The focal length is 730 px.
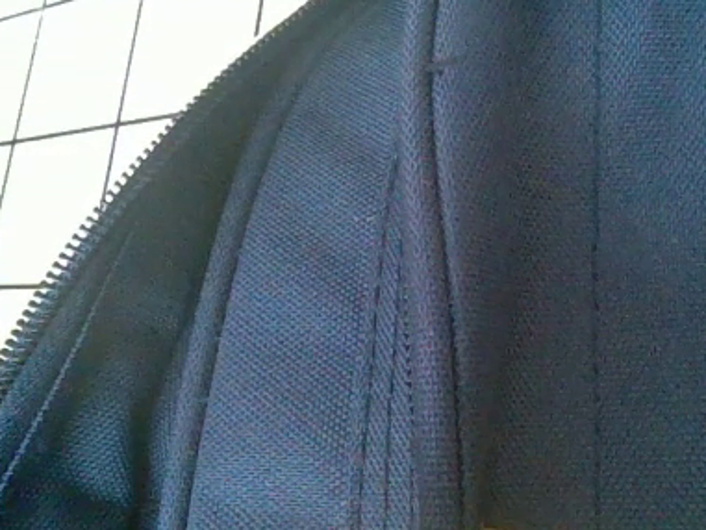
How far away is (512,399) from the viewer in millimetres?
109

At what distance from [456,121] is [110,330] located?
0.207ft

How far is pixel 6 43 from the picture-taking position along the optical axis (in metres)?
0.556

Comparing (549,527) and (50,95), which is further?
(50,95)

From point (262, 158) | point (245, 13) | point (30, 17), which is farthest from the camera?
point (30, 17)

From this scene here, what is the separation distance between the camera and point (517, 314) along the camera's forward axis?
0.112m

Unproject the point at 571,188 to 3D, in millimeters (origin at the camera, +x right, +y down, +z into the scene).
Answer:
(36, -13, 119)

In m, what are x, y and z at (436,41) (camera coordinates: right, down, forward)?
(0.012, -0.032, 0.107)

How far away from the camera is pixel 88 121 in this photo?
48.1 cm

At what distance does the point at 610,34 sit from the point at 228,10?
1.148ft

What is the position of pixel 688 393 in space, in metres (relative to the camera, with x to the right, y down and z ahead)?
(0.051, 0.019, 0.105)

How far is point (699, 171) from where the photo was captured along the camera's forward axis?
0.374ft

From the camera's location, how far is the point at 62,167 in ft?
1.582

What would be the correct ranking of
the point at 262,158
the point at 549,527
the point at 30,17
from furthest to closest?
1. the point at 30,17
2. the point at 262,158
3. the point at 549,527

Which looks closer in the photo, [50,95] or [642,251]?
[642,251]

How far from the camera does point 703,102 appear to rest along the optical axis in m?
0.117

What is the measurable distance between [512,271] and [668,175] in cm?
3.1

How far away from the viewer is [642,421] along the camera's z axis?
0.106 m

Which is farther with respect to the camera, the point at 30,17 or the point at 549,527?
the point at 30,17

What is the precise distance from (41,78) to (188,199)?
0.448 m

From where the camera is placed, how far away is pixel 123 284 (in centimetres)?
12.0

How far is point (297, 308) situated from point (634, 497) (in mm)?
62
